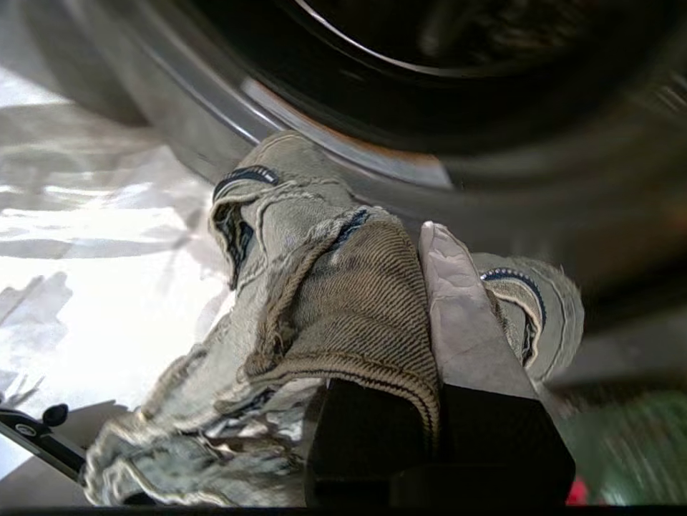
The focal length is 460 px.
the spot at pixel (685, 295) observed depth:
36.3 cm
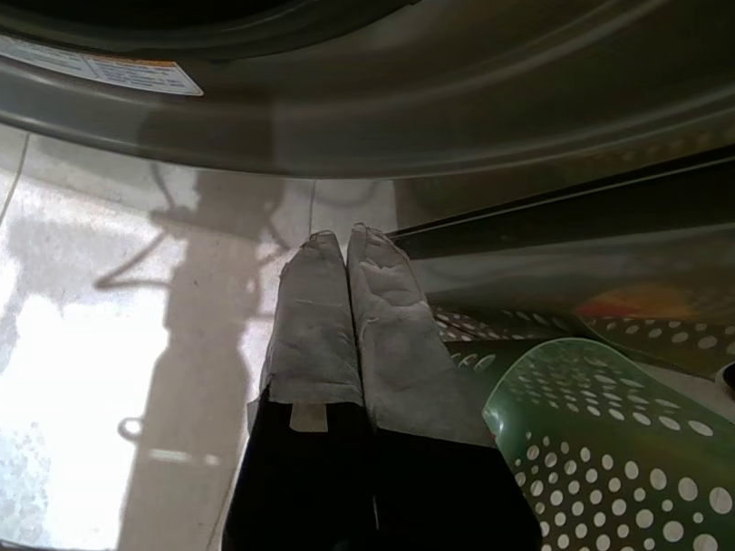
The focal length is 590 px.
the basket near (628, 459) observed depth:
63.5 cm
